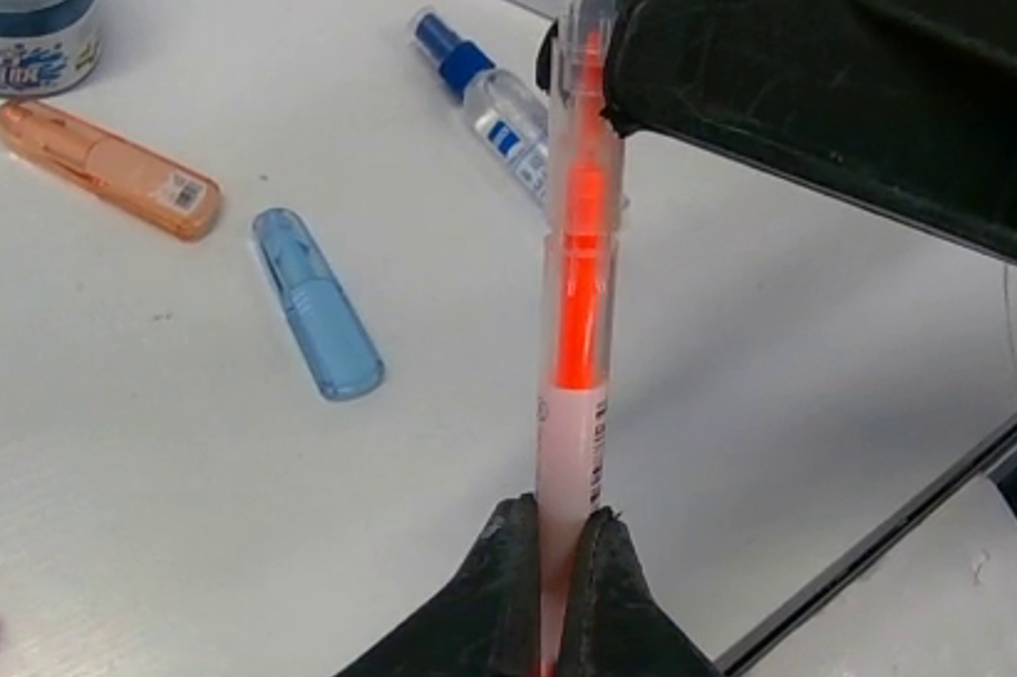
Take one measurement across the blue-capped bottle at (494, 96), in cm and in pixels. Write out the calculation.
Physical size ≈ 3.1 cm
Endpoints: (467, 121), (518, 77)
Size in pixels = √((518 − 467)² + (121 − 77)²) = 67 px
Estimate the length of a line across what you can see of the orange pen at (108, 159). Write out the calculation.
Physical size ≈ 2.5 cm
Endpoints: (93, 191), (120, 136)
Size in pixels = √((120 − 93)² + (191 − 136)²) = 61 px
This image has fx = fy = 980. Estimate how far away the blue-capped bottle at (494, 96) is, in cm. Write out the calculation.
Depth = focal length × physical size / size in pixels = 980 × 3.1 / 67 = 45.3 cm
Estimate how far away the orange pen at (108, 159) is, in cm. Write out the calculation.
Depth = focal length × physical size / size in pixels = 980 × 2.5 / 61 = 40.2 cm
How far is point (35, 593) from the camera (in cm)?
33.2
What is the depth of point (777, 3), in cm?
11.7
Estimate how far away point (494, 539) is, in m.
0.128
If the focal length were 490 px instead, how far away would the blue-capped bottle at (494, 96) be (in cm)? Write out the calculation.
Depth = focal length × physical size / size in pixels = 490 × 3.1 / 67 = 22.7 cm
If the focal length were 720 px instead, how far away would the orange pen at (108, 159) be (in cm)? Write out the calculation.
Depth = focal length × physical size / size in pixels = 720 × 2.5 / 61 = 29.5 cm
